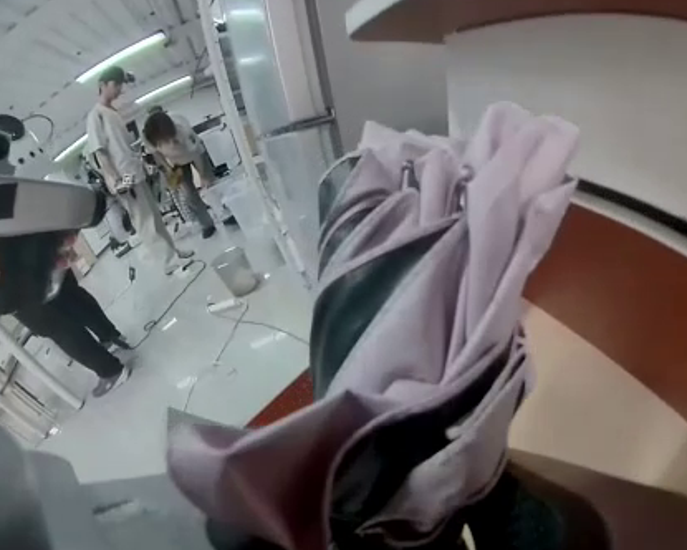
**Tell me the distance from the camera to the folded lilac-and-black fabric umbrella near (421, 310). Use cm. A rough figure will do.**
6

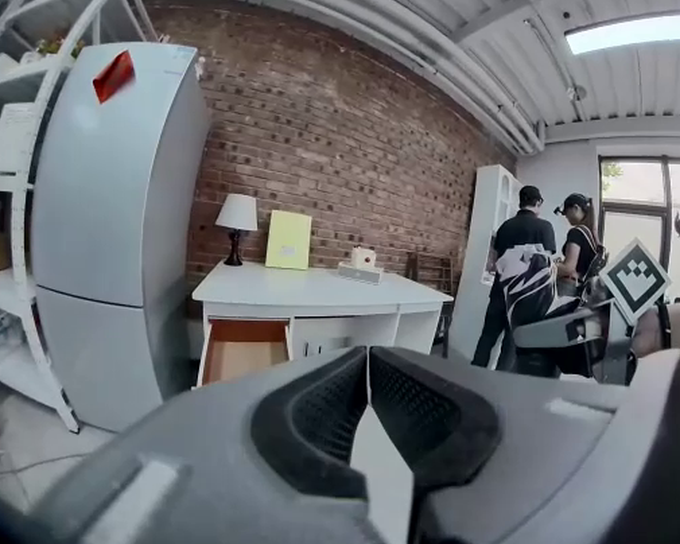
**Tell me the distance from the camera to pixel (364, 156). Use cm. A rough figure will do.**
125

